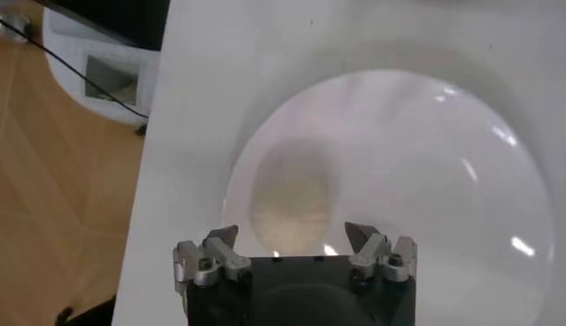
Question: How far does the camera sit from the surface at 244,312, in cm? No need to be exact. Don't use digits.
Answer: Thirteen centimetres

Question: Quick one: depth of the surface at 31,92, in cm? No need to be exact. Don't use digits.
Answer: One hundred sixteen centimetres

Question: how far is the surface at 384,185 from the surface at 244,312 in real life
Answer in cm. No need to be exact. Don't use digits.
Answer: Twenty-two centimetres

